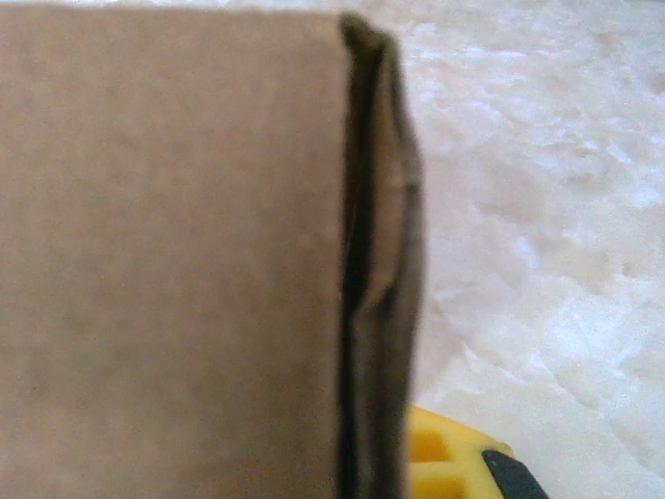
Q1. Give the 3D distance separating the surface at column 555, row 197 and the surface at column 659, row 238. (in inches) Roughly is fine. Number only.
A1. 2

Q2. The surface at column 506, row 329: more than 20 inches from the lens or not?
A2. no

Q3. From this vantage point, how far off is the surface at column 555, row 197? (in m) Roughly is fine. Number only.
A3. 0.20

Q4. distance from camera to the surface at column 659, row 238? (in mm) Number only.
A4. 187

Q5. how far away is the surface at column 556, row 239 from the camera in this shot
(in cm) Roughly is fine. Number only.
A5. 19

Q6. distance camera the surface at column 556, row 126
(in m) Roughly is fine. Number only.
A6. 0.22

